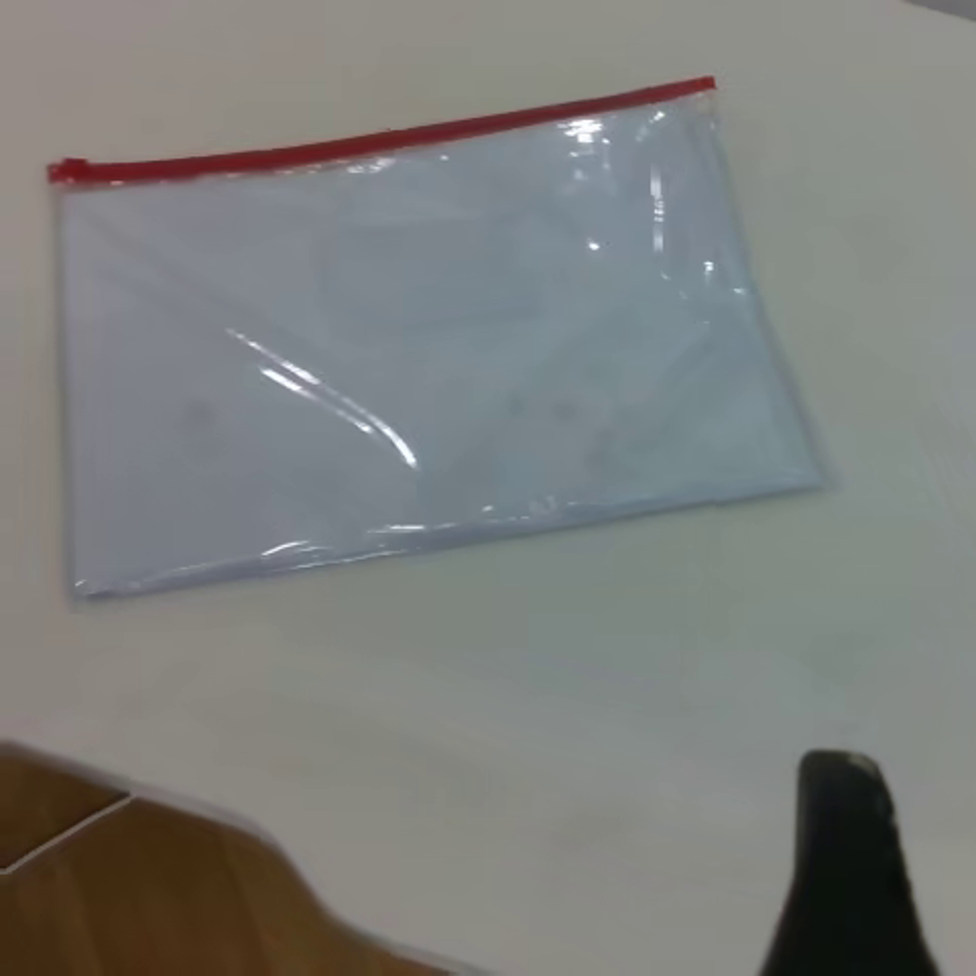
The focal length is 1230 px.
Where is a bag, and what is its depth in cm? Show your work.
Pixel: (409, 367)
Edge pixels: (64, 382), (755, 293)
Apparent size = √((755 − 64)² + (382 − 293)²) = 697 px
True size ≈ 31.2 cm
Depth = focal length × true size ÷ apparent size = 1230 × 31.2 ÷ 697 = 55.1 cm
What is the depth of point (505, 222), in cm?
60.2
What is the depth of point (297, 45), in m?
0.651
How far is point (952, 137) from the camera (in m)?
0.664
